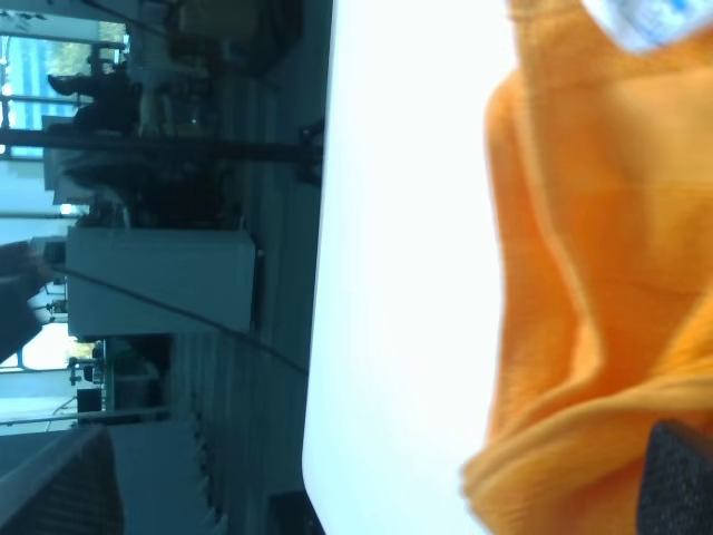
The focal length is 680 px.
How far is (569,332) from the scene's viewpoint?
19.2cm

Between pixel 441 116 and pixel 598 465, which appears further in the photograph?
pixel 441 116

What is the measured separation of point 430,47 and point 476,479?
0.872 ft

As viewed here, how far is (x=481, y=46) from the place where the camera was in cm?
33.5

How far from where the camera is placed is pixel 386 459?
0.46 m

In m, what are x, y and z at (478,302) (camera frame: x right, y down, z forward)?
(0.061, 0.017, 0.345)

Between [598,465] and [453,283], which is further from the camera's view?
[453,283]

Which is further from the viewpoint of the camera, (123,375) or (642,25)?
(123,375)

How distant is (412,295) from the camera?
417 mm

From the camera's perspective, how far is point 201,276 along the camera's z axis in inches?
125.12

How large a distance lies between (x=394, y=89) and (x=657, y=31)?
0.955 feet

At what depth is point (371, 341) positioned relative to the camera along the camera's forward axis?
1.585ft

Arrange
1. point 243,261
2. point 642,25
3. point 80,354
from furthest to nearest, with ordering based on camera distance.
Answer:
point 80,354, point 243,261, point 642,25

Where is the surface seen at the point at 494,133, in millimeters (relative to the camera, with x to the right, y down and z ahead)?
(40, -40, 201)

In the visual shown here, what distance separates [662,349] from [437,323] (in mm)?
218

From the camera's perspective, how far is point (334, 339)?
0.56m

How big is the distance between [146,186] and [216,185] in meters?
0.37

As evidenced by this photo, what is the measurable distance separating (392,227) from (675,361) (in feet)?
0.96

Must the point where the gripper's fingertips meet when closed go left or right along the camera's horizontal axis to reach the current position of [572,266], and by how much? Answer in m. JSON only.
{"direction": "right", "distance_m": 0.054}

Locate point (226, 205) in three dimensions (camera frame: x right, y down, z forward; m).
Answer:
(-0.727, -0.352, 3.728)

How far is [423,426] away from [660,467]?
29.3cm

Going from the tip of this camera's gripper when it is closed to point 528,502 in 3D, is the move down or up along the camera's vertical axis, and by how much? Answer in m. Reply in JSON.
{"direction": "down", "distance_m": 0.031}

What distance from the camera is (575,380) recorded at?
184mm

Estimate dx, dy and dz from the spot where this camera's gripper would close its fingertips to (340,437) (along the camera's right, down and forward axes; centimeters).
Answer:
(-1.8, 10.6, 42.9)

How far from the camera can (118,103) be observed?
12.586ft

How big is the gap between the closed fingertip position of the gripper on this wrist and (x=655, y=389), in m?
0.07

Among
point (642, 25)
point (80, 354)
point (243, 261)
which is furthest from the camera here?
point (80, 354)
